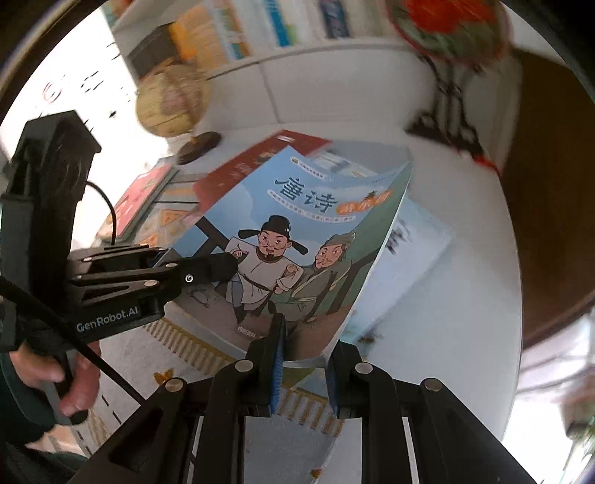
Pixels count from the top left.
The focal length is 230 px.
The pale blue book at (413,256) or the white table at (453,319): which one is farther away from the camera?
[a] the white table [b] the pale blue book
b
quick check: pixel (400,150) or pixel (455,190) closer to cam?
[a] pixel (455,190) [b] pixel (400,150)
a
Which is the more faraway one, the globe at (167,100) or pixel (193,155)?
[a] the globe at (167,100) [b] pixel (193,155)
b
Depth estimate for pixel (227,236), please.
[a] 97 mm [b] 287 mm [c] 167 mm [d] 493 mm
c
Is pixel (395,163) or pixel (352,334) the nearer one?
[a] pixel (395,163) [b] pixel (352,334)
b
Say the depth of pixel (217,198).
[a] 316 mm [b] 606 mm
a
